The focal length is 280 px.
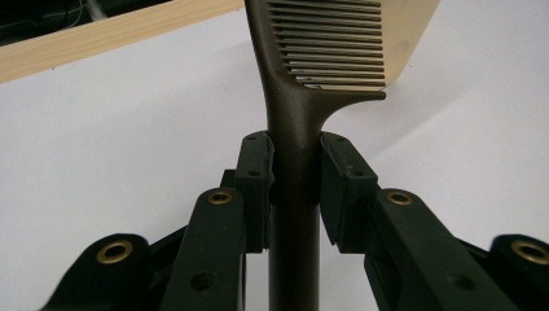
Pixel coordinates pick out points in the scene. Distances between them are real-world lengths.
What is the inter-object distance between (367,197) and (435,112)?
0.690 ft

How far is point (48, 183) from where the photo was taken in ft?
0.60

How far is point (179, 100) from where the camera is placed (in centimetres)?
23.5

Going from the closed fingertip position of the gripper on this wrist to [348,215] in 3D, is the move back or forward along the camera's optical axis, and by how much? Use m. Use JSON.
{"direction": "back", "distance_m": 0.033}

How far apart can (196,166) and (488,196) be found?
210 millimetres

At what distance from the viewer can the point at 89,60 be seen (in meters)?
0.26

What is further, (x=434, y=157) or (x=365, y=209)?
(x=434, y=157)

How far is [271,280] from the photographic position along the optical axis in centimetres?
10.5

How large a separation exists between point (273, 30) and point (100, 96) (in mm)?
195

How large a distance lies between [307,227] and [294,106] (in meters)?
0.04

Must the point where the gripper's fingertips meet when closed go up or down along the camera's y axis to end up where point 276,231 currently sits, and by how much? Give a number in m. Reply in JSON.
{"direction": "down", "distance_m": 0.021}

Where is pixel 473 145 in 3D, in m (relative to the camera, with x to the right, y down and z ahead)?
(0.162, -0.007, 0.226)

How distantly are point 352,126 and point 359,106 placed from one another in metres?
0.03

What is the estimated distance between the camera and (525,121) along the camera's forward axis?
9.68 inches

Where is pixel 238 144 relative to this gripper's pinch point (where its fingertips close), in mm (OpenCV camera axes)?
(-37, -15, 100)

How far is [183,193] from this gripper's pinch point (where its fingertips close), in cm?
10.3

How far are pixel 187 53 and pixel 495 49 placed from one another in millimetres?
333

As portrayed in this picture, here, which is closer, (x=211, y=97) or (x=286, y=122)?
(x=286, y=122)

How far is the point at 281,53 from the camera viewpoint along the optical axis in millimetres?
103

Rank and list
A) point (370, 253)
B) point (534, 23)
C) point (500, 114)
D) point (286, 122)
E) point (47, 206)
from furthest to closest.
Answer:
point (534, 23)
point (500, 114)
point (47, 206)
point (286, 122)
point (370, 253)

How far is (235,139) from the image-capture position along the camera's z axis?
0.21 meters

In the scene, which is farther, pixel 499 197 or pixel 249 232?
pixel 499 197

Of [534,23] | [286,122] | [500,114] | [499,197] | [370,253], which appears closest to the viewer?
[370,253]

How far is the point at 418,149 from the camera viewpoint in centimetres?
22.0

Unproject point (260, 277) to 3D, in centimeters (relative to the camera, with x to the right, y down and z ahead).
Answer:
(-0.7, 7.0, 15.9)

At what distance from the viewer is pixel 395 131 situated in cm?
22.9

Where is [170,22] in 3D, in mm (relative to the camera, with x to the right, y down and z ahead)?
(-126, -162, 341)
